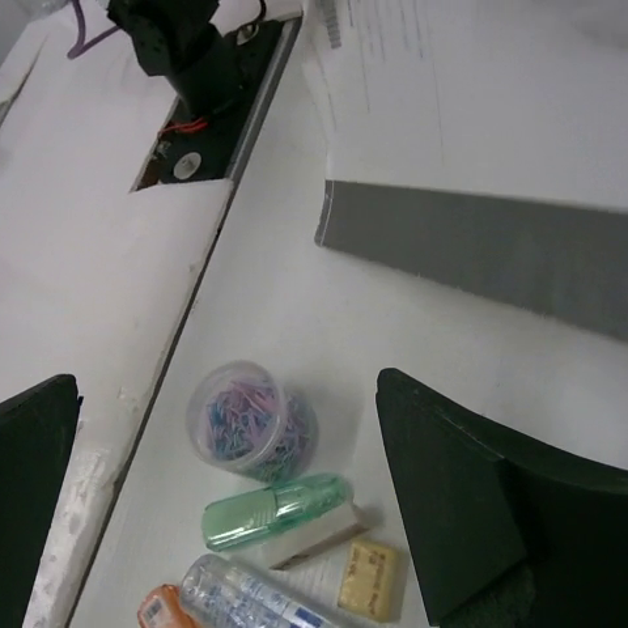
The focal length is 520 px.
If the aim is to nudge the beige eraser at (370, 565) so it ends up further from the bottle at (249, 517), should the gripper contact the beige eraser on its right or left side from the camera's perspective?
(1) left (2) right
(1) left

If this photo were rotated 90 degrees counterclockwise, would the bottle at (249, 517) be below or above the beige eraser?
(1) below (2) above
(1) below

